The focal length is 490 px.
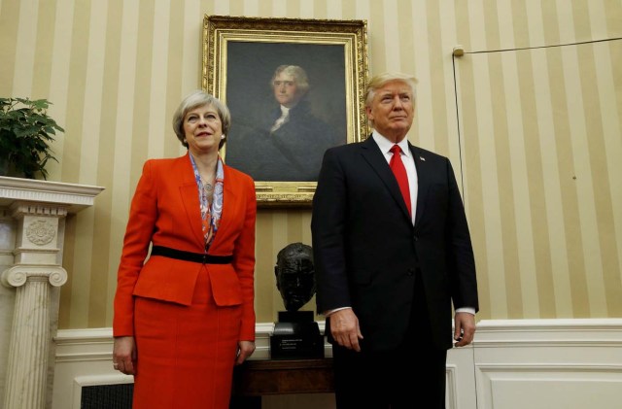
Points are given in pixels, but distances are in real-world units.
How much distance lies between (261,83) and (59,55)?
1079mm

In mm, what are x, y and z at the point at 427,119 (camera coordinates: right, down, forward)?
(654, -476, 2770)

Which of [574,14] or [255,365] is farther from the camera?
[574,14]

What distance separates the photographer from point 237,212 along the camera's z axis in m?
1.79

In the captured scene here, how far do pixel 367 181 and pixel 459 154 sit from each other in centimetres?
129

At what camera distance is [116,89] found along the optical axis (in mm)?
2629

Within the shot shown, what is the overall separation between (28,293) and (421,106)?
218 centimetres

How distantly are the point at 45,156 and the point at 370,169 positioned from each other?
1729mm

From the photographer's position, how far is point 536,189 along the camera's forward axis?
2.74 m

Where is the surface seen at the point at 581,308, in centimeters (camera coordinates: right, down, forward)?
(145, 56, 264)

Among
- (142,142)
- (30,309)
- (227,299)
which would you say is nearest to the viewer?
(227,299)

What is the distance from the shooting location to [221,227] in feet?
5.67

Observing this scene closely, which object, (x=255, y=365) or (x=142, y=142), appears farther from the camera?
(x=142, y=142)

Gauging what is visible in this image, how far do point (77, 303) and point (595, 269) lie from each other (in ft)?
8.91

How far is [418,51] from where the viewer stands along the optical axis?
284 centimetres

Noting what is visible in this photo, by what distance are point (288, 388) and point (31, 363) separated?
113 centimetres

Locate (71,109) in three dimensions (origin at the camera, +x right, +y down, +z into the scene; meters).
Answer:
(-1.26, -0.50, 2.58)

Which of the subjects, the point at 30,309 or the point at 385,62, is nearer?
the point at 30,309

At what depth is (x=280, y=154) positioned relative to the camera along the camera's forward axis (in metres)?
2.63

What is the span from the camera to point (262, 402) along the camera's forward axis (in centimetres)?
249

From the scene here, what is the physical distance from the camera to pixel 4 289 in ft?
7.27

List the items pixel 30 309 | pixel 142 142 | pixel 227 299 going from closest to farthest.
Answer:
pixel 227 299 < pixel 30 309 < pixel 142 142

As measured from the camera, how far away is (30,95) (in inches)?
101
